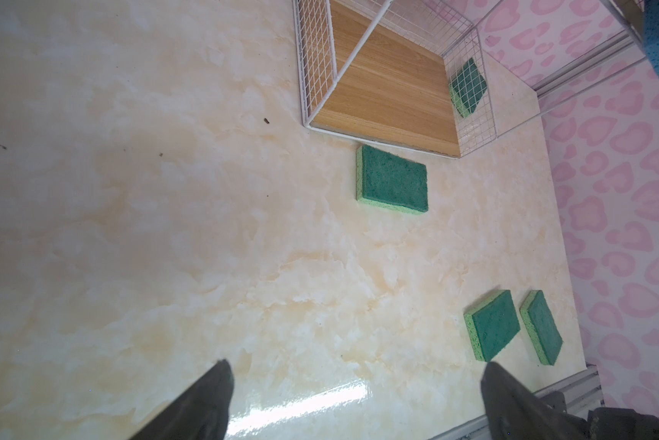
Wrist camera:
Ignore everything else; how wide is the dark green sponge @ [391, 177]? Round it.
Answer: Probably around 8cm.
